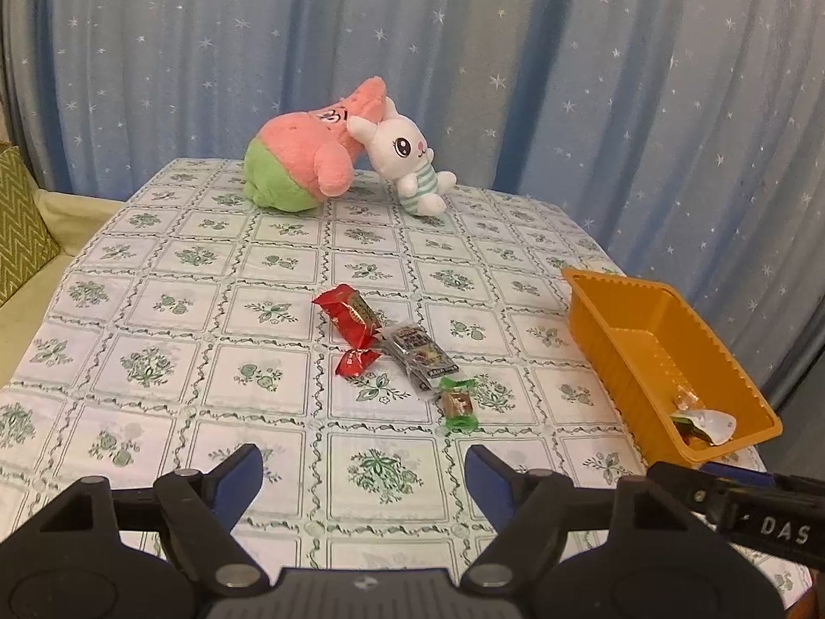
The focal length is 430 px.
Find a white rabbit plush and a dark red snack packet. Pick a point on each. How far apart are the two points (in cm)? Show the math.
White rabbit plush: at (400, 154), depth ≈ 54.8 cm
Dark red snack packet: at (352, 316), depth ≈ 38.2 cm
Difference across the image ≈ 24.2 cm
Depth difference = 54.8 − 38.2 = 16.6 cm
Straight-line distance = √(difference across the image² + depth difference²) = √(24.2² + 16.6²) = 29.3 cm
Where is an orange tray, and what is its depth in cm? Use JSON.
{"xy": [641, 337], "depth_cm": 48.7}
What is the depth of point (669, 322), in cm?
47.2
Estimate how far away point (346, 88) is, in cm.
76.7
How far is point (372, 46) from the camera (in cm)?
70.4
